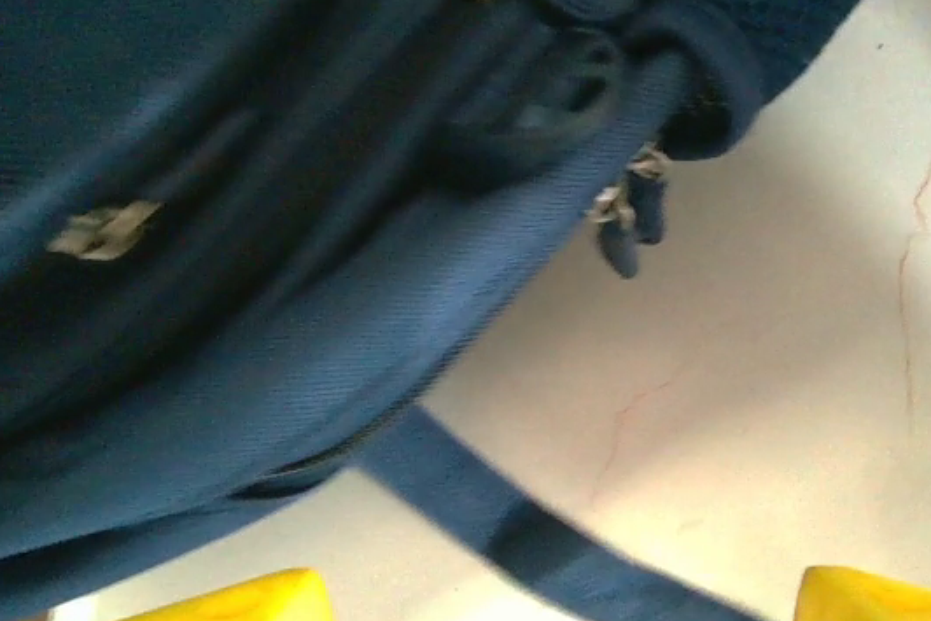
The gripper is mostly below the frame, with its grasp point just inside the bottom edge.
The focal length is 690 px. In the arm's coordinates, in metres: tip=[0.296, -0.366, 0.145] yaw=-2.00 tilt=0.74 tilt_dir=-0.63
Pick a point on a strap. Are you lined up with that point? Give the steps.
Strap: pixel (567, 560)
Where the gripper would land, going straight down: (493, 558)
Gap right in the picture: about 0.022 m
Gap up in the picture: about -0.001 m
Picture right, in the arm's axes = (cos(yaw), sin(yaw)) = (cos(-2.00), sin(-2.00)) = (-0.416, -0.909)
Picture up, in the arm's axes = (-sin(yaw), cos(yaw)) = (0.909, -0.416)
Move = gap right * picture right + gap up * picture up = 0.022 * (-0.416, -0.909) + (-0.001) * (0.909, -0.416) = (-0.010, -0.020) m
New position = tip + move = (0.296, -0.366) + (-0.010, -0.020) = (0.286, -0.386) m
Length of the move = sqrt((-0.010)^2 + (-0.020)^2) = 0.022 m
Lined up (within 0.02 m)? 0.022 >= 0.02, so no
